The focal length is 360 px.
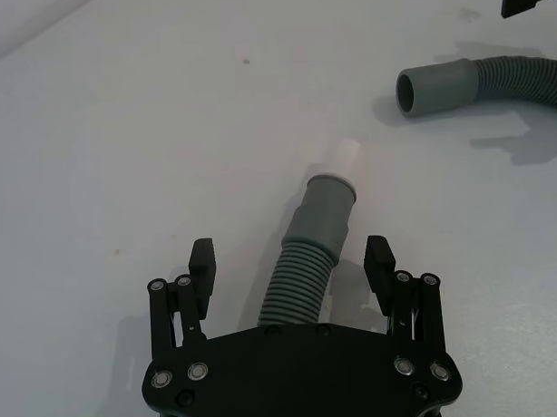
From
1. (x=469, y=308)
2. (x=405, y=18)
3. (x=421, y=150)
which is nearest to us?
(x=469, y=308)

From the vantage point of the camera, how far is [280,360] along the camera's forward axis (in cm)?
8.8

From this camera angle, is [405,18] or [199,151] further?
[405,18]

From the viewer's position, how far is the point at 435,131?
0.685ft

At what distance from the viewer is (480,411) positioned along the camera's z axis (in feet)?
0.40

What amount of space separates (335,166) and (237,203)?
5.2cm

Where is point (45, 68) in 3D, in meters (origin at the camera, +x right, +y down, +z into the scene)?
(-0.147, -0.089, 0.223)

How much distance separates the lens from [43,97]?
0.678 ft

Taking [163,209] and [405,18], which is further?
[405,18]

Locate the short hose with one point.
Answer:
[302,283]

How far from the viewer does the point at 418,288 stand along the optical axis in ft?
0.42

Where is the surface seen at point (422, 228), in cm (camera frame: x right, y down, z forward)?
(6.7, 0.9, 16.6)

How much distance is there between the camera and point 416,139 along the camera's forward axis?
203 mm

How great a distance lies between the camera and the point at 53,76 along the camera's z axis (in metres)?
0.22

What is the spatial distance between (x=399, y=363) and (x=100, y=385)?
4.11 inches

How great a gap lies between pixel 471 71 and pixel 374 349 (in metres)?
0.18

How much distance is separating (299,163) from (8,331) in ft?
0.47

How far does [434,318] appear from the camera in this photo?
0.11 metres
